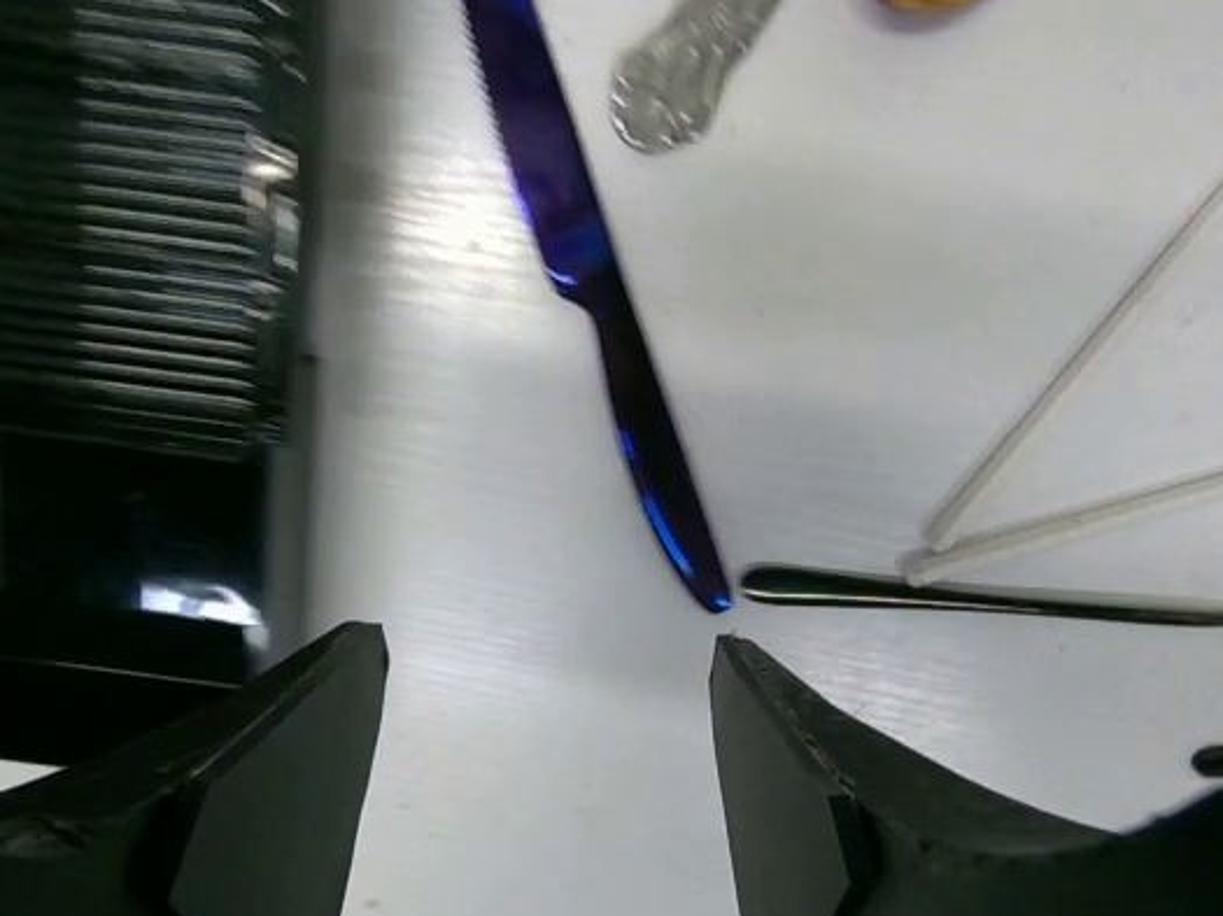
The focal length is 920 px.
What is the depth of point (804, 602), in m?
0.274
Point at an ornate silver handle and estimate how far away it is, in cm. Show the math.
Pixel: (667, 80)
Edges: (653, 32), (728, 74)
Size in pixels = √((728 − 653)² + (74 − 32)²) = 86 px
Actual size ≈ 2.2 cm
Distance from the camera = focal length × actual size ÷ size in pixels = 920 × 2.2 ÷ 86 = 23.5 cm
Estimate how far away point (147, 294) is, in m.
0.244
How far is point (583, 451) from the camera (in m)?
0.261
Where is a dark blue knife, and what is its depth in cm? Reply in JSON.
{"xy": [555, 185], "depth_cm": 23.9}
